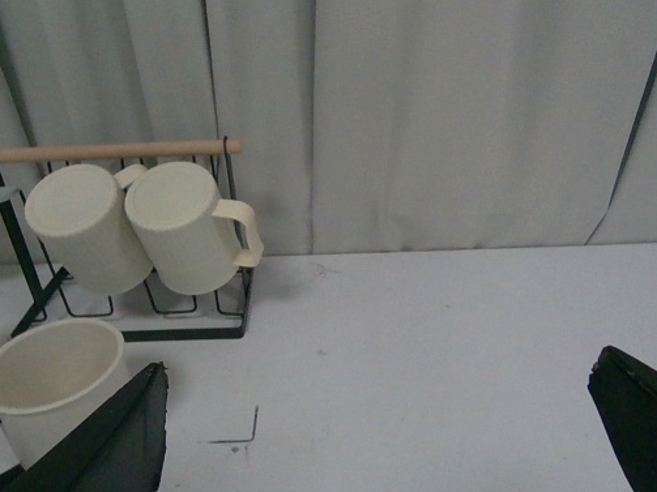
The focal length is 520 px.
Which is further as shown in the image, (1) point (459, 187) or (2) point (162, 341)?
(1) point (459, 187)

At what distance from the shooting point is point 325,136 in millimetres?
534

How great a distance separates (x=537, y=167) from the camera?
0.57 meters

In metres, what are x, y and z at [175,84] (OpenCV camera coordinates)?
(-0.146, -0.154, 0.492)

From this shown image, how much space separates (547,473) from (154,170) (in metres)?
0.38

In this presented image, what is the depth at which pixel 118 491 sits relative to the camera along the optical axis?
78mm

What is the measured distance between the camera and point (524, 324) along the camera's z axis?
1.707 feet

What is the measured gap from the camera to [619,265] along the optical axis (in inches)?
23.94

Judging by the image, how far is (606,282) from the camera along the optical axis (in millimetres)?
580

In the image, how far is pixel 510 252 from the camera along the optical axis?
0.64 meters

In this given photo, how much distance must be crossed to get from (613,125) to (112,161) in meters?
0.51

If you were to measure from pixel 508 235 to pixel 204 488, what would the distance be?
0.44 meters

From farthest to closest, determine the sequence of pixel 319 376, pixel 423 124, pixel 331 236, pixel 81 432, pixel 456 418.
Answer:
pixel 331 236 > pixel 423 124 > pixel 319 376 > pixel 456 418 > pixel 81 432

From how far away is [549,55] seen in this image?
1.626 feet

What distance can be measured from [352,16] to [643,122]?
0.32 meters

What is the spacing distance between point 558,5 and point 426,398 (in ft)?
1.21

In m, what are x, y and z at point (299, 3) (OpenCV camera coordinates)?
(-0.026, -0.215, 0.459)

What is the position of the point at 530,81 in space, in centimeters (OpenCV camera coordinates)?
(19.7, -16.1, 51.1)

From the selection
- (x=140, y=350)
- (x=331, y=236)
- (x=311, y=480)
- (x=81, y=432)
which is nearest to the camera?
(x=81, y=432)

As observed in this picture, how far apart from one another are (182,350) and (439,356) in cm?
24.2

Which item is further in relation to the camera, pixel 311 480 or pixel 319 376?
pixel 319 376

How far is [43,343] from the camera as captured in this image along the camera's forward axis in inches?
15.22
